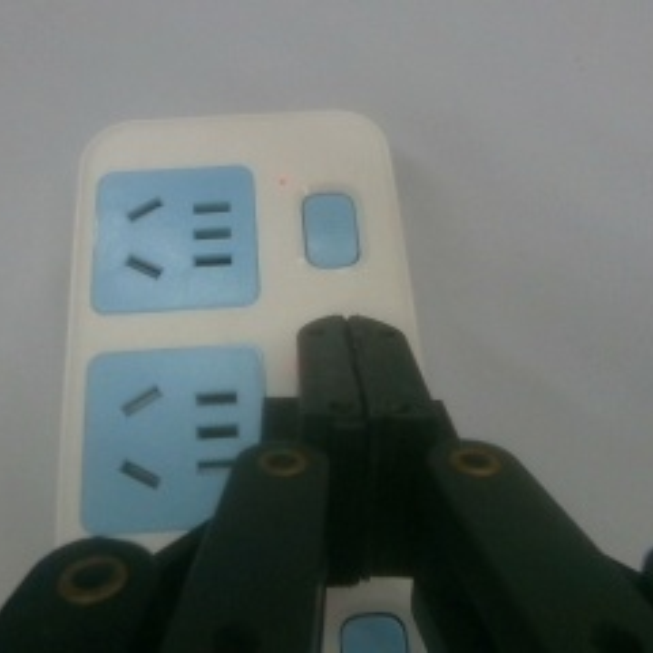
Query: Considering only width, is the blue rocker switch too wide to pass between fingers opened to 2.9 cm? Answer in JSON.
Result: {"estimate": false}
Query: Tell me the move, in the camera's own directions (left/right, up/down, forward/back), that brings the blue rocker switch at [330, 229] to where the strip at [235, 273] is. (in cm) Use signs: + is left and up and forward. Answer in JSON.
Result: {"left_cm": 2.0, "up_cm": -1.0, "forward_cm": -0.4}
